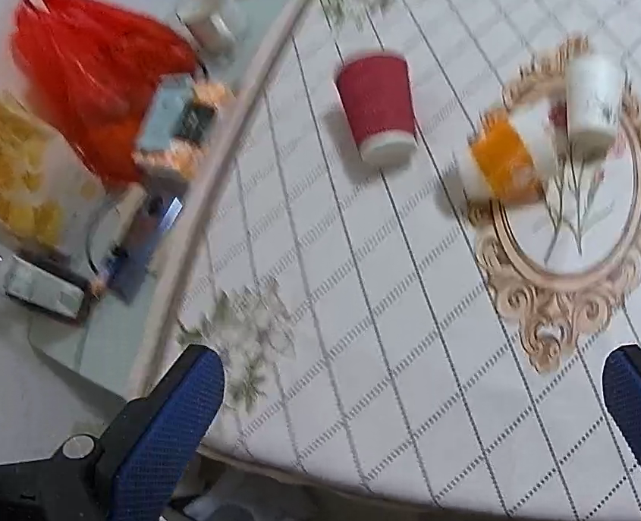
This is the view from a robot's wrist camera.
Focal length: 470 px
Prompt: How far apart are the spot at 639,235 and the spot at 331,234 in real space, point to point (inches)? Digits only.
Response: 12.7

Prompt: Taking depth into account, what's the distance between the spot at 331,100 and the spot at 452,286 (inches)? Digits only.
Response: 11.2

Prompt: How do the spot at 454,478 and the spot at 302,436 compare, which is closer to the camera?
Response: spot at 454,478

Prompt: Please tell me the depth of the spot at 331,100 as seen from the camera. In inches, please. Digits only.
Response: 22.2

